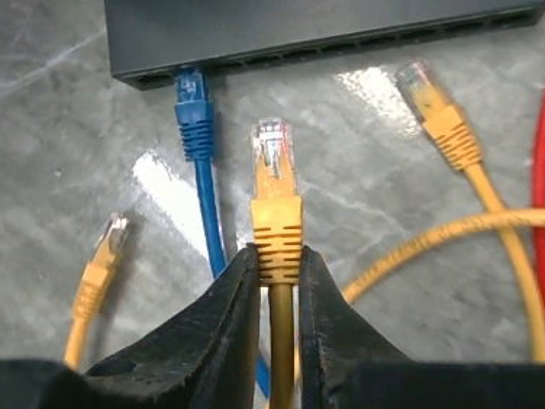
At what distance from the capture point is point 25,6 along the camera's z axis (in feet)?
0.826

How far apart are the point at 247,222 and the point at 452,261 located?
8.1 cm

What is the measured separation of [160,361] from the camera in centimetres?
7.9

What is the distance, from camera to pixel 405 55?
216mm

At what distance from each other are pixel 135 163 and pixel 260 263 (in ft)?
0.379

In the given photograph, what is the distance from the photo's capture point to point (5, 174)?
0.829 feet

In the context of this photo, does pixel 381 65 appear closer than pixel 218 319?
No

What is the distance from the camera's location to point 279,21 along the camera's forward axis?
0.202 metres

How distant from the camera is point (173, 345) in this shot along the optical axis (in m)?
0.086

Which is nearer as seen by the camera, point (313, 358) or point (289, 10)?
point (313, 358)

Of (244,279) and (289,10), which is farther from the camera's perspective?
(289,10)

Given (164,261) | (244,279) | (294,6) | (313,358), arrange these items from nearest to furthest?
(313,358) → (244,279) → (294,6) → (164,261)

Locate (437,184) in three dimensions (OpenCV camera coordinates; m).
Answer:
(0.062, -0.007, 0.213)

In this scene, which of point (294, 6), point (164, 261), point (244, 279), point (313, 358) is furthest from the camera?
point (164, 261)

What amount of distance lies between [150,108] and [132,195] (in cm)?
3.7

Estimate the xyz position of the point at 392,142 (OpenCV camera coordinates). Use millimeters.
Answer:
(46, -24, 216)

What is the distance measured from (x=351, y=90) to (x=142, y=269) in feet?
0.365

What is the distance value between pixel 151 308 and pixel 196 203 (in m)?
0.047

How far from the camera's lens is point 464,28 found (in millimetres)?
204

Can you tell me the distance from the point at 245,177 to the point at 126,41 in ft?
0.224

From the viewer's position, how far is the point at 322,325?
3.69 inches

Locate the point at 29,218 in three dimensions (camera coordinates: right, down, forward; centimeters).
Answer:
(-10.4, 0.6, 25.0)

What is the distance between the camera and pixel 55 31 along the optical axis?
248 mm
